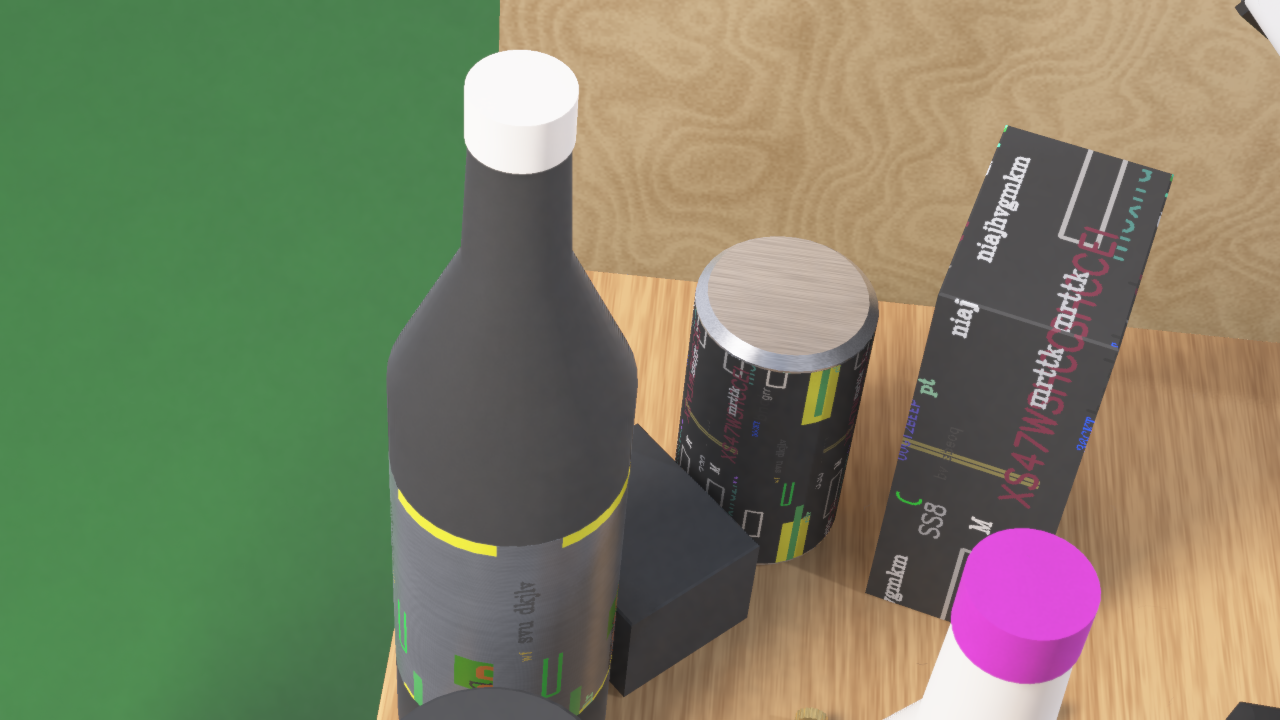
| the can at (776, 387) distance from viewpoint | 76 centimetres |
| the bottle at (511, 423) depth from viewpoint | 63 centimetres |
| the spot at pixel (609, 583) z-depth | 71 centimetres |
